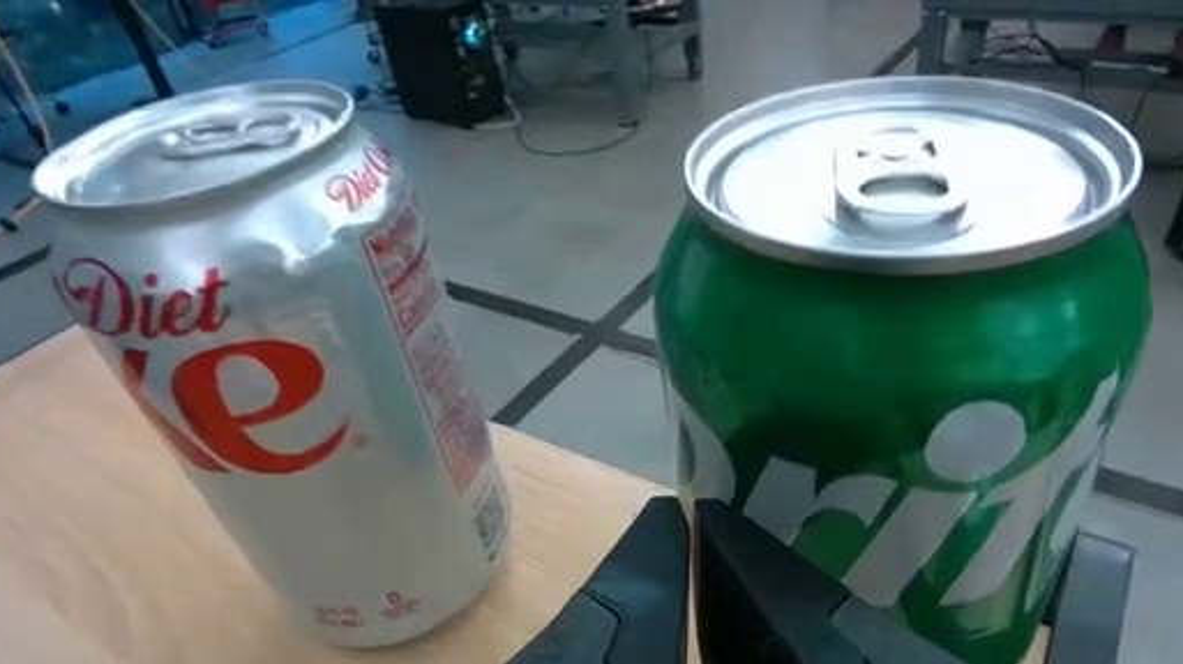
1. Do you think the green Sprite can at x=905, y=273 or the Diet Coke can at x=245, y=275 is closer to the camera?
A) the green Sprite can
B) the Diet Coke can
A) the green Sprite can
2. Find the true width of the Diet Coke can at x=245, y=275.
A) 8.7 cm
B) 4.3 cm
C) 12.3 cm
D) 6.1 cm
D) 6.1 cm
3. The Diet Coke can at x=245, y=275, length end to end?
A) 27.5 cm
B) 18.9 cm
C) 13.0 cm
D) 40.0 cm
C) 13.0 cm
